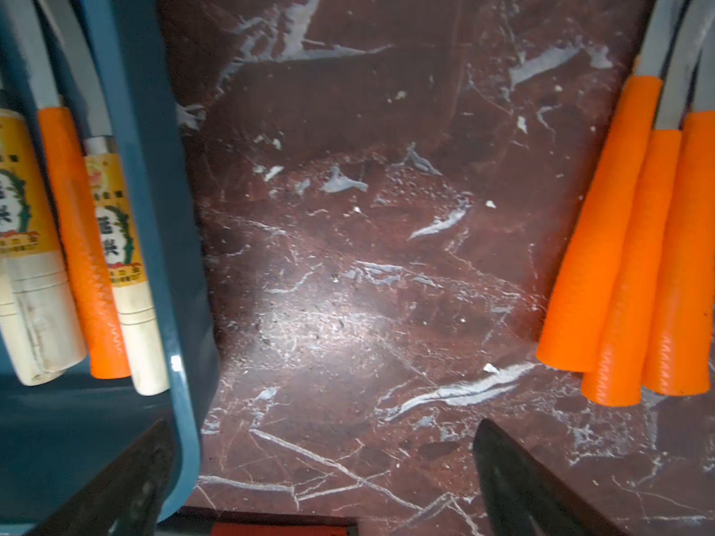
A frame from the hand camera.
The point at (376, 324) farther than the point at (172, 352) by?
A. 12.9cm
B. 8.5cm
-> B
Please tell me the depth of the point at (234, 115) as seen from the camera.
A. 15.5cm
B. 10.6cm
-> A
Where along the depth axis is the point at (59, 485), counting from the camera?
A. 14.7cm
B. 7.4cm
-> A
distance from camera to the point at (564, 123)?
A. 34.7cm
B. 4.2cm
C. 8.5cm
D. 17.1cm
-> D
